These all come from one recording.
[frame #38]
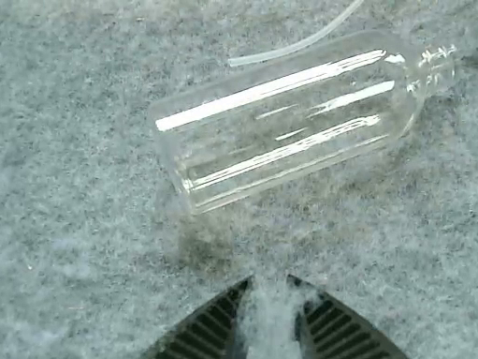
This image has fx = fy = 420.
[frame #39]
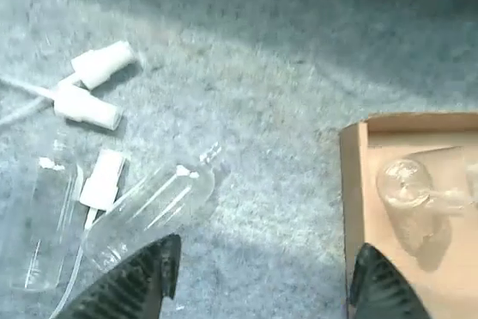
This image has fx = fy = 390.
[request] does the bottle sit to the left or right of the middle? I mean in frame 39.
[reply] Left.
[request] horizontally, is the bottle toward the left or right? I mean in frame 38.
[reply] Right.
